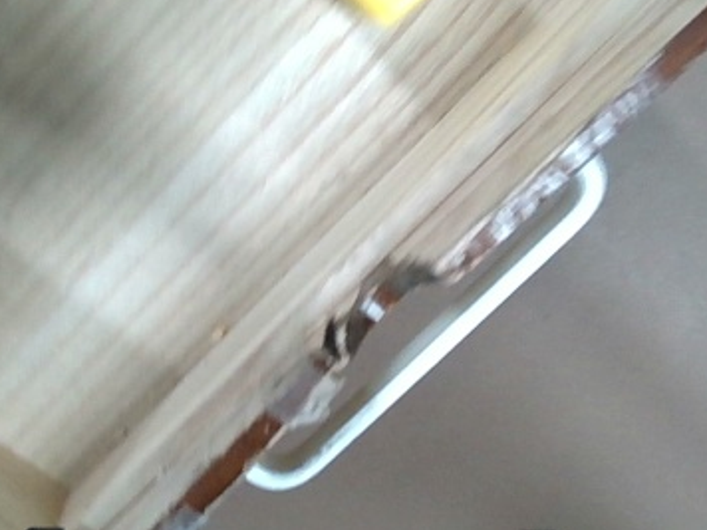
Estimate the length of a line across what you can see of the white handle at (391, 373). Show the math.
Actual span: about 16.0 cm
Edge pixels: (263, 488), (606, 181)
Apparent span = sqrt((606 - 263)^2 + (488 - 181)^2) = 460 px
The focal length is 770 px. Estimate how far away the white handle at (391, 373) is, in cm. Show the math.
Distance from the camera = focal length * actual span / apparent span = 770 * 16.0 / 460 = 26.8 cm
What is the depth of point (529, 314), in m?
0.426
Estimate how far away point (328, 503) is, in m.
0.452
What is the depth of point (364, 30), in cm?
26.2
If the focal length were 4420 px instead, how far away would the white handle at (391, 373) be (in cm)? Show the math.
Distance from the camera = focal length * actual span / apparent span = 4420 * 16.0 / 460 = 153.7 cm
